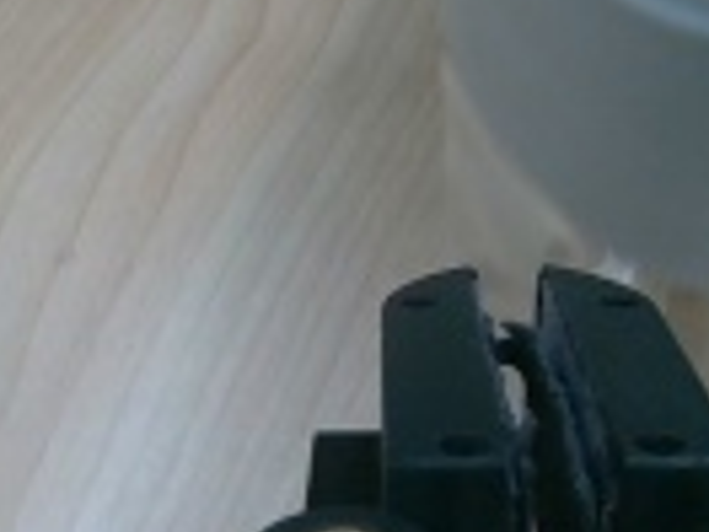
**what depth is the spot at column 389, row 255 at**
22.5 centimeters.

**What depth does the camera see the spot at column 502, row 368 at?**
10.1 centimeters.

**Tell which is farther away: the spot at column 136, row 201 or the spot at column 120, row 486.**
The spot at column 136, row 201.

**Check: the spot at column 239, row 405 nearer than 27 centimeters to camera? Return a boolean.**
True

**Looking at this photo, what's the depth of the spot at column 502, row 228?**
22.7 centimeters.

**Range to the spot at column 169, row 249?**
23.1 centimeters.

